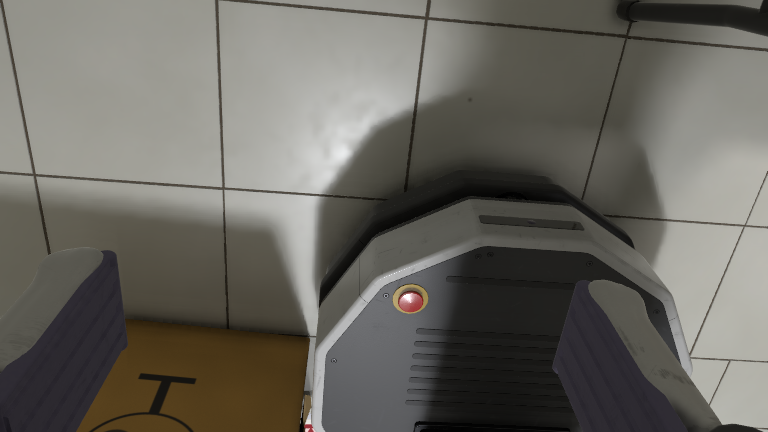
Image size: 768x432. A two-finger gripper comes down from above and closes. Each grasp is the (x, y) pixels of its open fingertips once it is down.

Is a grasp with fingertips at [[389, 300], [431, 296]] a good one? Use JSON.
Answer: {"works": true}

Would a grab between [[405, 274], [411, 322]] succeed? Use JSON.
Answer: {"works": true}

